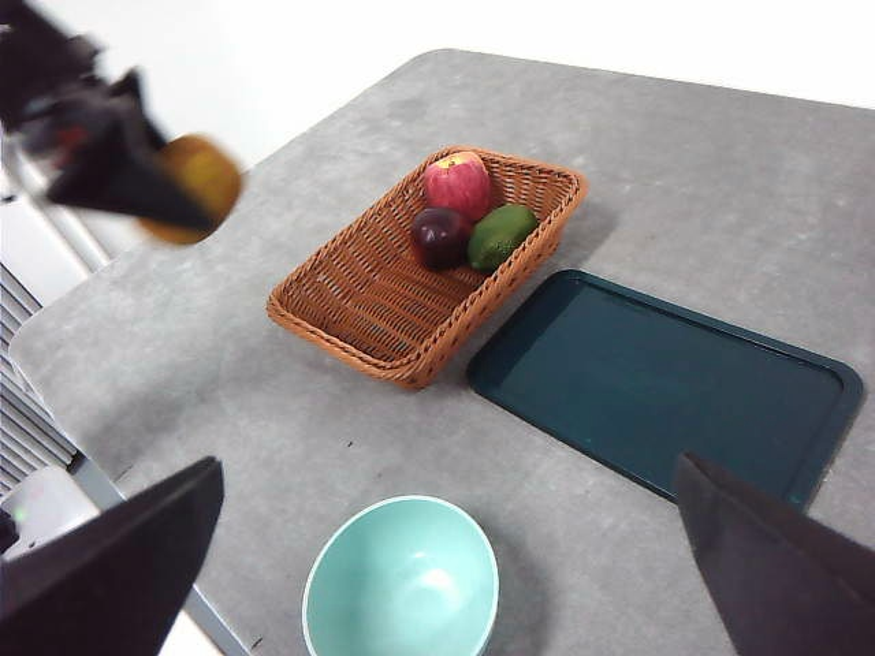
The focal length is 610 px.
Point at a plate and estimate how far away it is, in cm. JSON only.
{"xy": [656, 376], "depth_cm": 48.9}
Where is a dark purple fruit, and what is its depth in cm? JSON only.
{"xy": [440, 234], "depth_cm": 58.0}
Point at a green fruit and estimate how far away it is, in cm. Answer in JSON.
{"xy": [501, 234], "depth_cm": 56.4}
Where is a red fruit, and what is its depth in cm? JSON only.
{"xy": [460, 182], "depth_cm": 61.5}
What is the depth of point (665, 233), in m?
0.604
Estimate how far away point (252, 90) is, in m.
1.502
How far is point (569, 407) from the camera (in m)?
0.487
